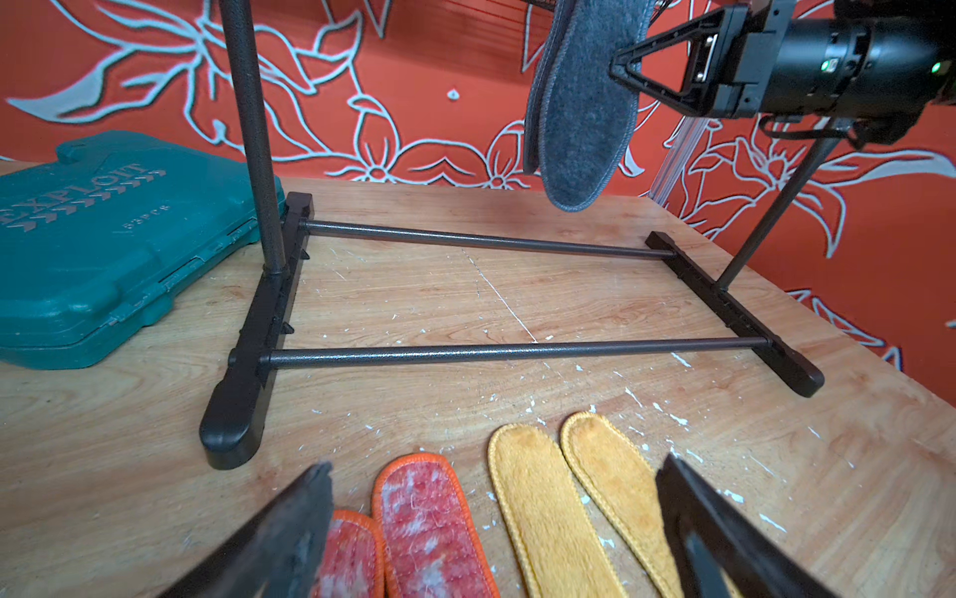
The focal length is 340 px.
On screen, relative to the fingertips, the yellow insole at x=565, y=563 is lower.
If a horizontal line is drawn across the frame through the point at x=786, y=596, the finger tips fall above it.
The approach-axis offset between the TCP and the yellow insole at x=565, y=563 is 5 cm.
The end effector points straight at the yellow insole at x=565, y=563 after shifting 5 cm right and 14 cm down.
